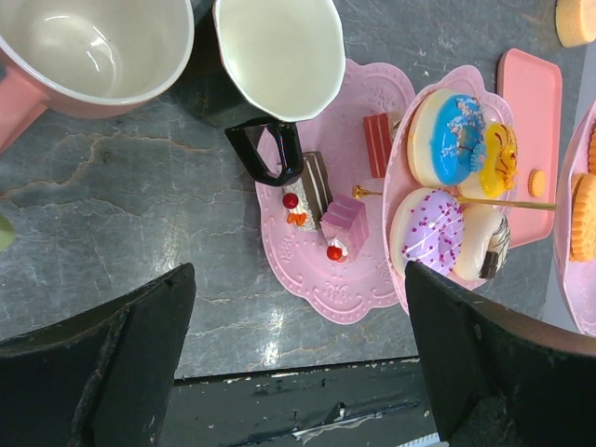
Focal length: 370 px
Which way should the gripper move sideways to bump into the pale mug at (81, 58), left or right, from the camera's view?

left

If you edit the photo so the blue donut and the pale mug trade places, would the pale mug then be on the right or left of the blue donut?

right

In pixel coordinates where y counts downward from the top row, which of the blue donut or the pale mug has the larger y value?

the blue donut

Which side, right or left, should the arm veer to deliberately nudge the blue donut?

right

